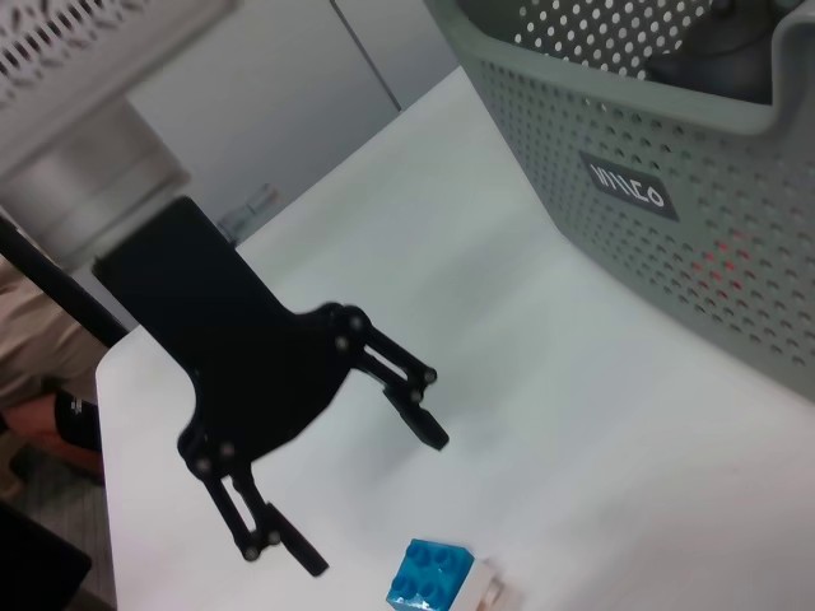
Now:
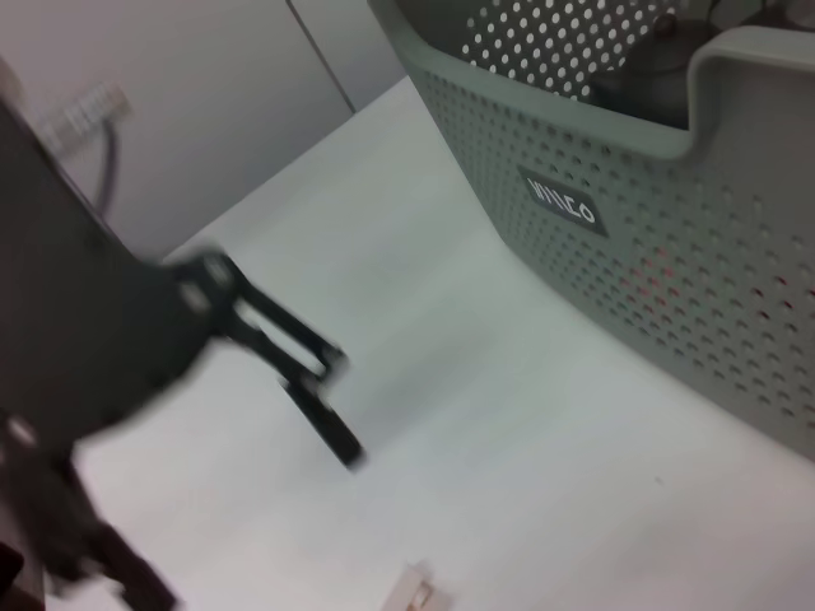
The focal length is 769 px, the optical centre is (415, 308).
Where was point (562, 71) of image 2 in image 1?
[616, 57]
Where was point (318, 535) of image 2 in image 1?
[385, 531]
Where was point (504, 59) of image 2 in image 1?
[558, 46]
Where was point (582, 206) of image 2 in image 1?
[650, 190]
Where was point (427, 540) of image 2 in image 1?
[496, 535]
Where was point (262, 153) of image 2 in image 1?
[312, 155]
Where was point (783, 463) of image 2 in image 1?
out of view
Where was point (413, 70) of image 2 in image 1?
[467, 59]
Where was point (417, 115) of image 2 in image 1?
[466, 109]
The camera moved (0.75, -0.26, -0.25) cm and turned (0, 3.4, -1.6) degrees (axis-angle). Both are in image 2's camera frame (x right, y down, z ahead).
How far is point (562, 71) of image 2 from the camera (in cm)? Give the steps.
Match in image 1: (616, 57)
Lens distortion: small
Without the rotation = (616, 57) rotated by (0, -3.4, 1.6) degrees = (575, 65)
Parallax in x = 575 - 562 = 13 px
Pixels from centre = 575 - 415 = 160 px
Depth = (focal length × move right - pixels from centre × move ahead) / parallax = (769 × 0.75 - 160 × (-0.25)) / 13 = (576.75 - (-40)) / 13 = 616.75 / 13 = 47.4 cm
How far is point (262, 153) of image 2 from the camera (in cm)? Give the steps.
Match in image 1: (312, 155)
Lens distortion: small
Without the rotation = (312, 155) rotated by (0, -3.4, 1.6) degrees = (270, 150)
Parallax in x = 270 - 262 = 8 px, too small to triangulate
Depth by eye ≈ 82.5 cm
